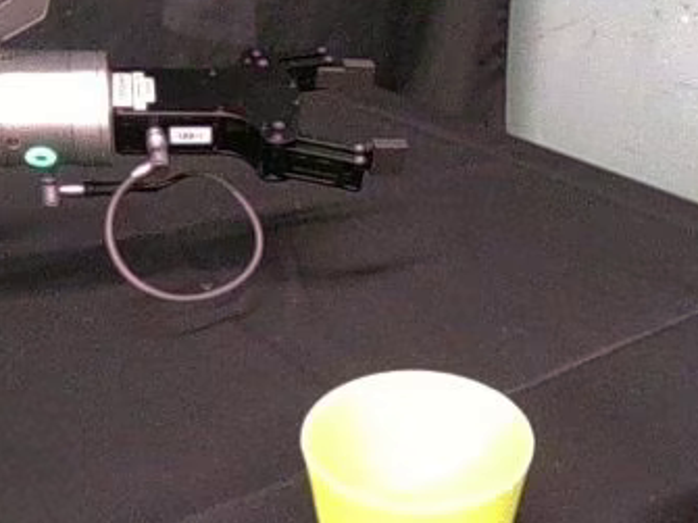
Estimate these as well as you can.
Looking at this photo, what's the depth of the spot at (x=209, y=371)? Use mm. 406
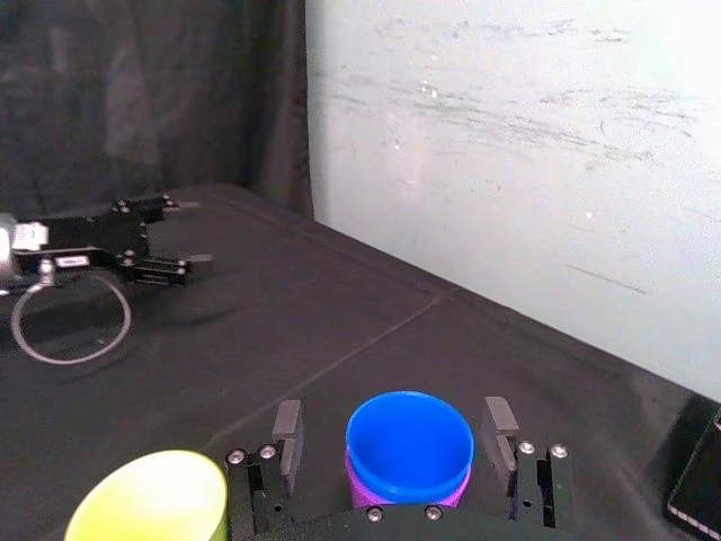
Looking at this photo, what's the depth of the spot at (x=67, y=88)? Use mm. 670
